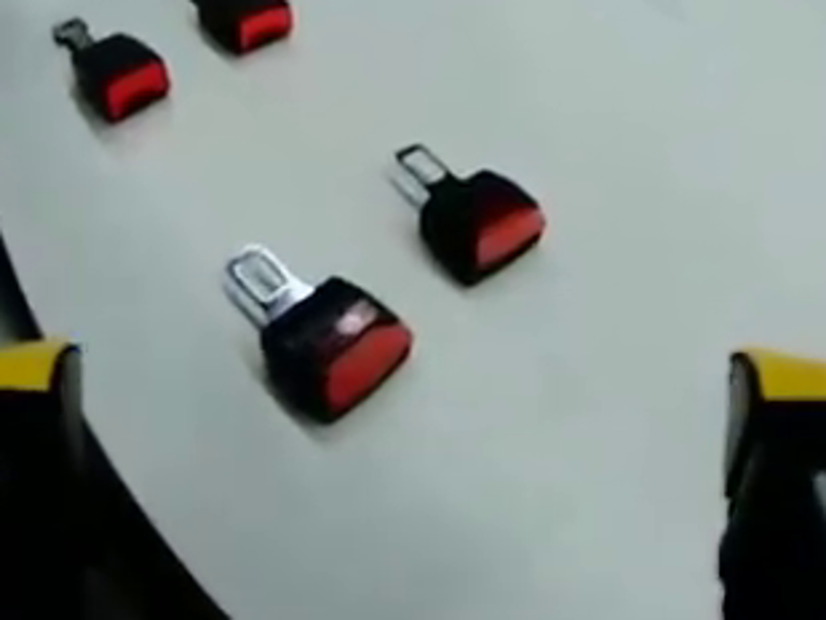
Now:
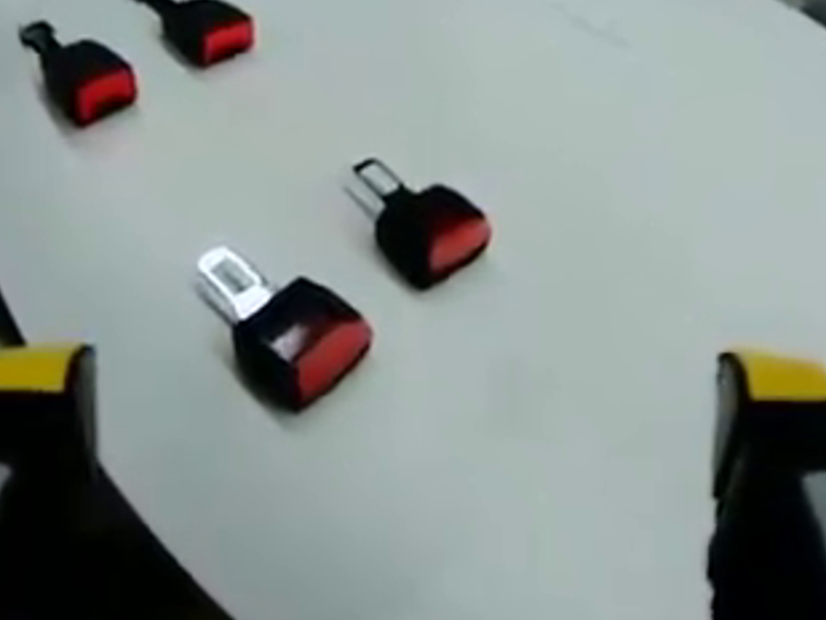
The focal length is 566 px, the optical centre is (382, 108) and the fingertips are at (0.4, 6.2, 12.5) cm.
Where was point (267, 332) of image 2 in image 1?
[295, 337]
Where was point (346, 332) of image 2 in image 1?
[382, 335]
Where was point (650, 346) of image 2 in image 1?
[710, 341]
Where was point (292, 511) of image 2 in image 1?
[319, 529]
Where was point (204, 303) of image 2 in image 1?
[234, 306]
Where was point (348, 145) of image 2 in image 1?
[391, 131]
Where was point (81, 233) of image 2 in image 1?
[110, 235]
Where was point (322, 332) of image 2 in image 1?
[355, 336]
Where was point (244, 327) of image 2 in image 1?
[272, 331]
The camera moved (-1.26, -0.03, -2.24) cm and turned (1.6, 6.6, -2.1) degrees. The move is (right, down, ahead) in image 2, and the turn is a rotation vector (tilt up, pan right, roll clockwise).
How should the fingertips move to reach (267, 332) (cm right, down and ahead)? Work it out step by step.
Same point in image 1: (295, 337)
Lens distortion: large, but it mostly cancels out here
Corrected for the turn = (295, 337) rotated by (-1.6, -6.6, 2.1) degrees = (216, 357)
Parallax in x = 216 − 267 = -51 px
Pixels from centre = 216 − 382 = -166 px
Depth = (focal length × move right − pixels from centre × move ahead) ÷ parallax = (566 × (-1.26) − (-166) × (-2.24)) ÷ (-51) = (-713.16 − 371.84) ÷ (-51) = -1085 ÷ (-51) = 21.3 cm
Right of the camera ≈ -4.6 cm
Down from the camera ≈ 9.1 cm
From the fingertips = (right, down, depth) − fingertips = (-4.6, 9.1, 21.3) − (0.4, 6.2, 12.5) = (-5.0, 2.9, 8.8) cm
Between the fingers? no
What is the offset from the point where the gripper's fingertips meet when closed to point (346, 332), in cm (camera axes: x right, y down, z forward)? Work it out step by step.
Same point in image 1: (382, 335)
Lens distortion: small
Corrected for the turn = (382, 335) rotated by (-1.6, -6.6, 2.1) degrees = (307, 354)
Parallax in x = 307 − 346 = -39 px
Pixels from centre = 307 − 382 = -75 px
Depth = (focal length × move right − pixels from centre × move ahead) ÷ parallax = (566 × (-1.26) − (-75) × (-2.24)) ÷ (-39) = (-713.16 − 168) ÷ (-39) = -881.16 ÷ (-39) = 22.6 cm
Right of the camera ≈ -1.5 cm
Down from the camera ≈ 9.5 cm
From the fingertips = (right, down, depth) − fingertips = (-1.5, 9.5, 22.6) − (0.4, 6.2, 12.5) = (-1.9, 3.3, 10.1) cm
Between the fingers? no
